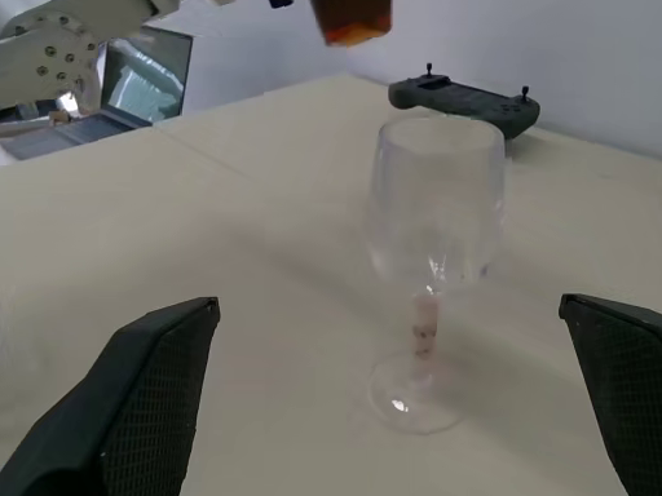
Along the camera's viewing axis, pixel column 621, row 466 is 8.0cm out.
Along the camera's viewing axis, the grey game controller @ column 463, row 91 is 74.8cm out.
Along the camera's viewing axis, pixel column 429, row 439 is 30.9cm out.
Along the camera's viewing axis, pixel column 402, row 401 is 33.4cm out.
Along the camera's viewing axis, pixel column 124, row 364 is 6.9cm out.
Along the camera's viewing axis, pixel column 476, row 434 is 31.1cm out.
